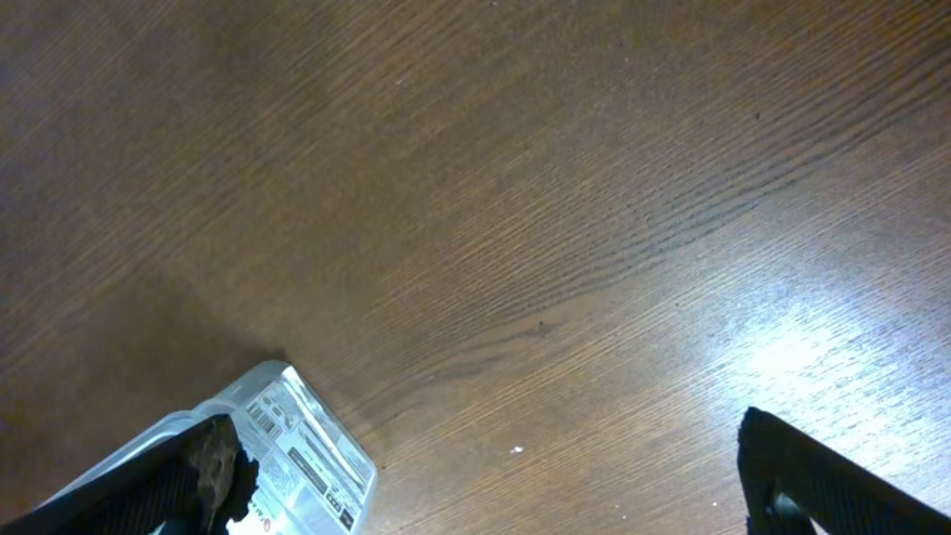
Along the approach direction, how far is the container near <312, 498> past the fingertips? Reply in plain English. The approach-axis offset between the TCP and the container near <312, 498> is 10.7 cm.
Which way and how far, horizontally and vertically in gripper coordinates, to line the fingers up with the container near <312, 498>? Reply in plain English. Aligning the claw with the container near <312, 498> in the tool frame takes 8.4 cm left and 14.6 cm down.
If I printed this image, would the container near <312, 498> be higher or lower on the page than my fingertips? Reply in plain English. The container near <312, 498> is lower in the image.
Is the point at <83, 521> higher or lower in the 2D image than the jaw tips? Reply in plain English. The point at <83, 521> is lower in the 2D image.
